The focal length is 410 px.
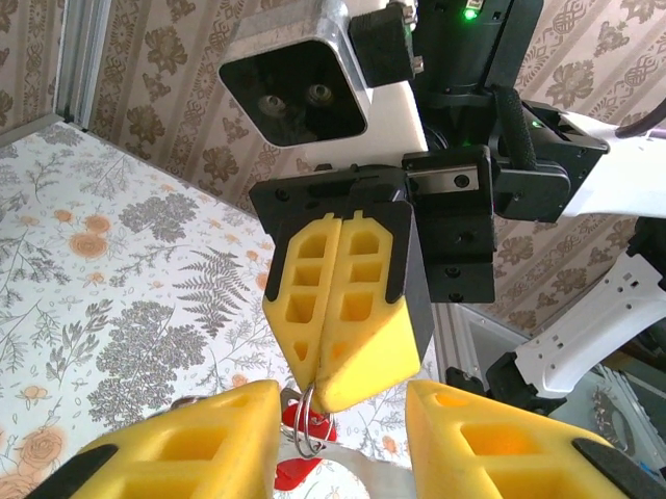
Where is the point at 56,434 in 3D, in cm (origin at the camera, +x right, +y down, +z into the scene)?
(-23.8, 15.6, 34.1)

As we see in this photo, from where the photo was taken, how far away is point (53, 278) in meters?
0.44

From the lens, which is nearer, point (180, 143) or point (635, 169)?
point (635, 169)

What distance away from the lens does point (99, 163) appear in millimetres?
603

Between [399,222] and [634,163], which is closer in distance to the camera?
[399,222]

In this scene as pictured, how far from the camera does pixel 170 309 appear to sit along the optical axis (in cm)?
48.7

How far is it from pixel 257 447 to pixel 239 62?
10.9 centimetres

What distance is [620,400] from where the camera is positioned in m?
0.87

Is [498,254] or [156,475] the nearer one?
[156,475]

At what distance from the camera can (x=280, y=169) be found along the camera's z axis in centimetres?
72.6

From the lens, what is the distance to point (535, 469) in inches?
2.31

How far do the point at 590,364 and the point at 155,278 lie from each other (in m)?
0.53

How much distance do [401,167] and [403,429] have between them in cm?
45.1

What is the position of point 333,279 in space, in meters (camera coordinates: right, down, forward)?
(-0.001, 0.010, 0.136)

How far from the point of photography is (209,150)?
71.9 centimetres

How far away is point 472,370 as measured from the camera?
697 mm

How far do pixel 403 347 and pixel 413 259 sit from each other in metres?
0.03
